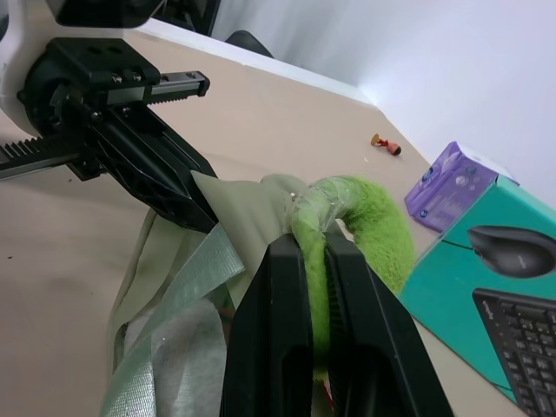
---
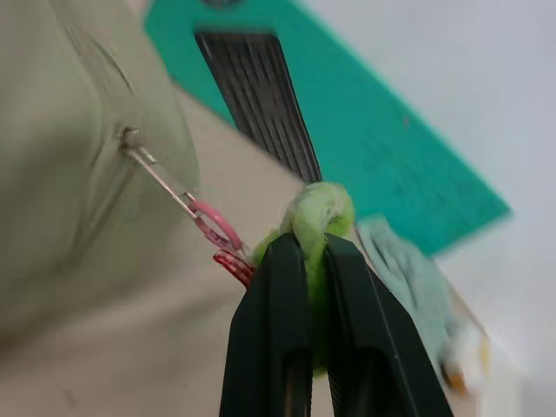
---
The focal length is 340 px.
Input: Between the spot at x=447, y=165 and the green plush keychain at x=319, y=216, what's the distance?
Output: 15.6 inches.
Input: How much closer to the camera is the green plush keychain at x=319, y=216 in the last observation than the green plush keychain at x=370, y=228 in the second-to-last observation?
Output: 0.8 inches.
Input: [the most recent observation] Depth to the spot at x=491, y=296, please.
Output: 22.4 inches.
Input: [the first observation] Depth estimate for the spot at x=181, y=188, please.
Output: 5.3 inches.
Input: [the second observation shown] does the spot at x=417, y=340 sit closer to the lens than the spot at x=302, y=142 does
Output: Yes.
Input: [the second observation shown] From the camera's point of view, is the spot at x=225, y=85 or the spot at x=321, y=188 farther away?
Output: The spot at x=225, y=85.
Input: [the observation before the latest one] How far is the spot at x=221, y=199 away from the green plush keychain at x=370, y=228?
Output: 2.1 inches.
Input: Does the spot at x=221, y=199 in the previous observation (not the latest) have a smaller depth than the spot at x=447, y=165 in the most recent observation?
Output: Yes.
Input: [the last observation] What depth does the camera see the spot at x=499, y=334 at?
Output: 22.7 inches.
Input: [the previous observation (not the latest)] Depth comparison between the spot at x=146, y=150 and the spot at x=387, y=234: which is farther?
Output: The spot at x=146, y=150.
